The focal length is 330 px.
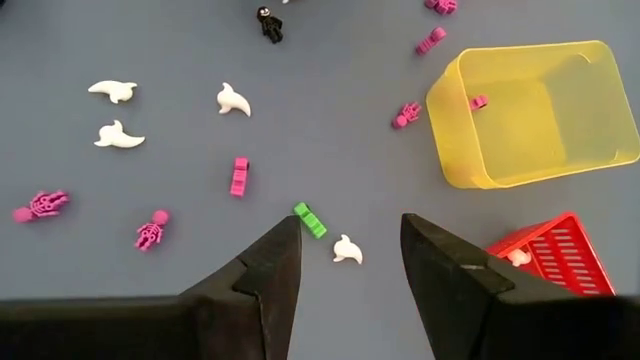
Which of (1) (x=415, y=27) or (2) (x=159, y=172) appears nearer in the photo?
(2) (x=159, y=172)

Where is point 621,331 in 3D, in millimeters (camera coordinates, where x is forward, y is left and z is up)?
(37, -34, -17)

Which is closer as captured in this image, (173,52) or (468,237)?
(173,52)

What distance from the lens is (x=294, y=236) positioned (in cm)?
8.9

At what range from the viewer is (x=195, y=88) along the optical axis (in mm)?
293

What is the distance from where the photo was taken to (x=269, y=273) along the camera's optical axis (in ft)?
0.222

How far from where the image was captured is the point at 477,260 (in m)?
0.073

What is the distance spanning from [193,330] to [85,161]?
0.290 meters

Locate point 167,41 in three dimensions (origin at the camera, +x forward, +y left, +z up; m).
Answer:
(0.294, 0.137, 0.125)

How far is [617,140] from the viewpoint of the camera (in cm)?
32.9

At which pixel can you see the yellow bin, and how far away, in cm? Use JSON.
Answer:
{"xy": [529, 114], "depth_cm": 37.2}

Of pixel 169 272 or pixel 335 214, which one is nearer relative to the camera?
pixel 169 272

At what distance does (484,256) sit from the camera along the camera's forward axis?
7.4 cm

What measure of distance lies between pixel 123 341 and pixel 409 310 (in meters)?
0.307

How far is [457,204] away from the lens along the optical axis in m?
0.334

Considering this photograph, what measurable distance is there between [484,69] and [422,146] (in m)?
0.098

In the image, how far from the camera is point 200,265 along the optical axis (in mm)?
272

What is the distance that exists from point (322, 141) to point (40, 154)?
232 millimetres
